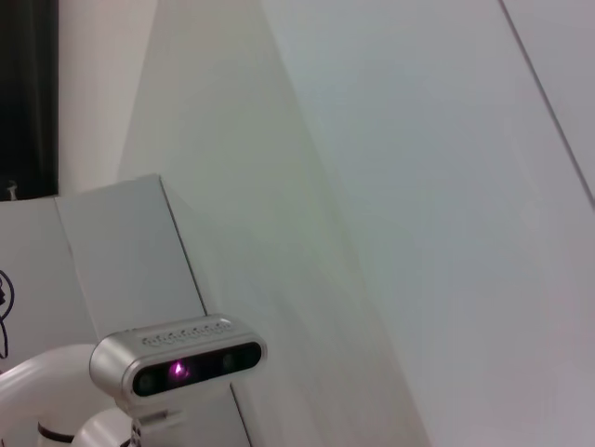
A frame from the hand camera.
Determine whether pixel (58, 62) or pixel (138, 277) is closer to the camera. Pixel (138, 277).
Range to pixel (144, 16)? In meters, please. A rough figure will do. About 1.3 m.
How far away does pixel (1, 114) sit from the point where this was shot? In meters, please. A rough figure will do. About 2.5 m.
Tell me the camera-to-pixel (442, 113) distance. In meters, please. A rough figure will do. About 0.6 m.
